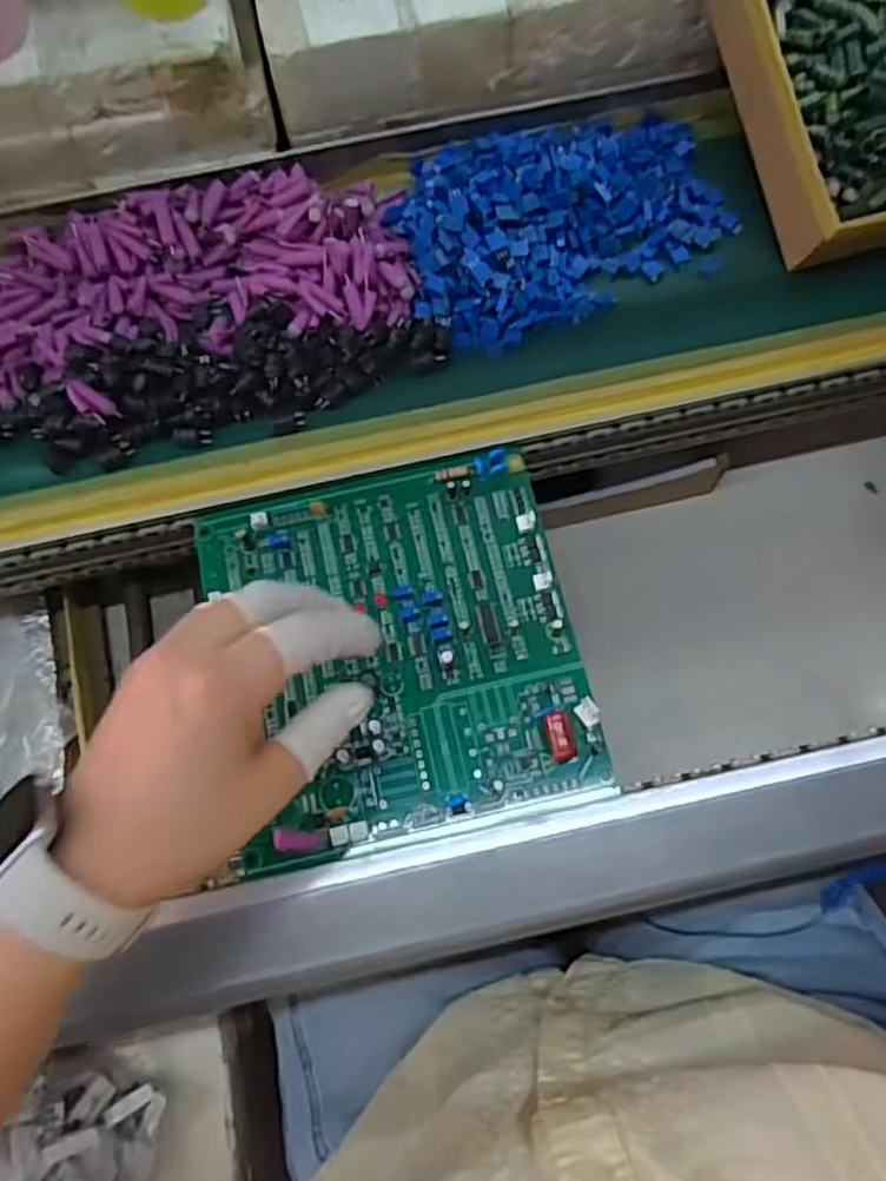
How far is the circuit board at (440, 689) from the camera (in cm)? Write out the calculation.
Endpoints: (234, 860), (612, 773)
Actual size ≈ 19.1 cm
Size in the image = √((612 − 234)² + (860 − 773)²) = 388 px
Focal length ≈ 820 px
Distance from the camera = focal length × actual size / size in the image = 820 × 19.1 / 388 = 40.4 cm
